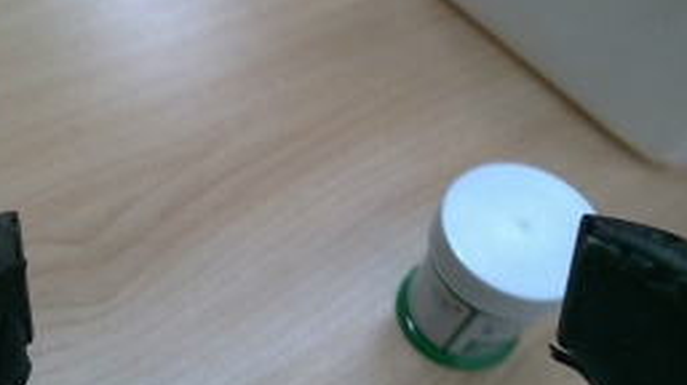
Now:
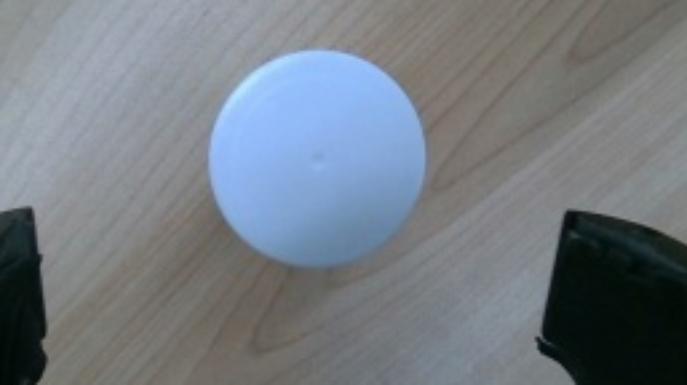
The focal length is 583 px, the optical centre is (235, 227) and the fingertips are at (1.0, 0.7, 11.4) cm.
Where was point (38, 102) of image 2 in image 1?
[261, 225]
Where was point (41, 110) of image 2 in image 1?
[262, 231]
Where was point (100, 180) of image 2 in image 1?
[294, 288]
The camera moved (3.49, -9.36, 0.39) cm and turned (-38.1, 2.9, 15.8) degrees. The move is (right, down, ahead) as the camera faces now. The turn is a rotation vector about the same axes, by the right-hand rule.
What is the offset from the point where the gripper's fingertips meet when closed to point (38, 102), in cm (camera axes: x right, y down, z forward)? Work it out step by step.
In image 1: (261, 225)
Lens distortion: small
Without the rotation = (261, 225) rotated by (38.1, -2.9, -15.8) degrees = (167, -232)
Parallax in y = -232 - 102 = -334 px
Pixels from centre = -232 - 227 = -459 px
Depth = (focal length * move down - pixels from centre * move ahead) / parallax = (583 * (-9.36) - (-459) * 0.39) / (-334) = (-5456.88 - (-179.01)) / (-334) = -5277.87 / (-334) = 15.8 cm
Right of the camera = (x - centre x) * depth / focal length = (38 - 235) * 15.8 / 583 = -5.3 cm
Down from the camera = (y - centre y) * depth / focal length = (102 - 227) * 15.8 / 583 = -3.4 cm
Offset = (right, down, depth) - fingertips = (-5.3, -3.4, 15.8) - (1.0, 0.7, 11.4) = (-6.3, -4.1, 4.4) cm
Between the fingers? no
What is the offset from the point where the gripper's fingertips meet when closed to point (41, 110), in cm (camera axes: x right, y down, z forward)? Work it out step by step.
In image 1: (262, 231)
Lens distortion: small
Without the rotation = (262, 231) rotated by (38.1, -2.9, -15.8) degrees = (170, -223)
Parallax in y = -223 - 110 = -333 px
Pixels from centre = -223 - 227 = -450 px
Depth = (focal length * move down - pixels from centre * move ahead) / parallax = (583 * (-9.36) - (-450) * 0.39) / (-333) = (-5456.88 - (-175.5)) / (-333) = -5281.38 / (-333) = 15.9 cm
Right of the camera = (x - centre x) * depth / focal length = (41 - 235) * 15.9 / 583 = -5.3 cm
Down from the camera = (y - centre y) * depth / focal length = (110 - 227) * 15.9 / 583 = -3.2 cm
Offset = (right, down, depth) - fingertips = (-5.3, -3.2, 15.9) - (1.0, 0.7, 11.4) = (-6.3, -3.9, 4.5) cm
Between the fingers? no
